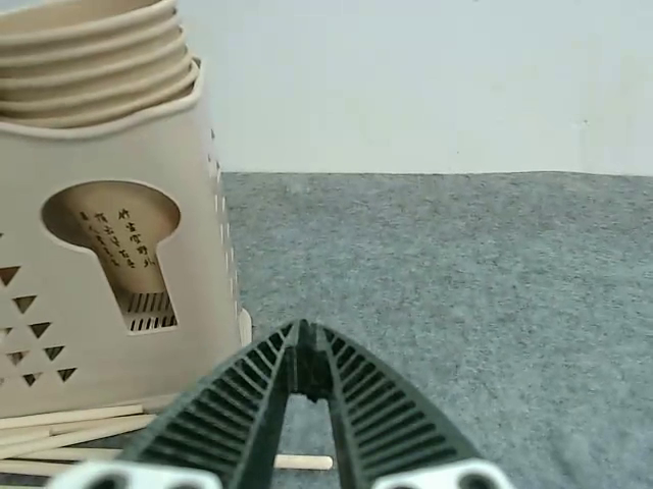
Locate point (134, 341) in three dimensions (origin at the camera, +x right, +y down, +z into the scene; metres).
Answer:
(-0.095, 0.045, 0.215)

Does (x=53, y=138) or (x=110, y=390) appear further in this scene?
(x=110, y=390)

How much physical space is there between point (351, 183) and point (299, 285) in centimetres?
15.6

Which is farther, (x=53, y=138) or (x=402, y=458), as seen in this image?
(x=53, y=138)

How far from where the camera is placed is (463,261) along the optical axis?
1.126ft

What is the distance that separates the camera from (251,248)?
360 millimetres

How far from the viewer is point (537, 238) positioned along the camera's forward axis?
367mm

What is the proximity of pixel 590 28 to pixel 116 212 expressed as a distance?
1.309ft

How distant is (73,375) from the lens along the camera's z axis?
220 millimetres

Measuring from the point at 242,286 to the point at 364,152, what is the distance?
0.203 m

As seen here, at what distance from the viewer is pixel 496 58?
15.85 inches

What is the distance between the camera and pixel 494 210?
40.2 cm

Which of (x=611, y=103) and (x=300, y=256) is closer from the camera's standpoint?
(x=300, y=256)

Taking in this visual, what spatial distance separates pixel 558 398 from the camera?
24.4cm

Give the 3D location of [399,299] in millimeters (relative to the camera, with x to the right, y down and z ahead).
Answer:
(41, 36, 310)

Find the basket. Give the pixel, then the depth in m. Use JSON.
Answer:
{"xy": [113, 307], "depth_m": 0.200}

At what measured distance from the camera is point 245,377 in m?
0.103
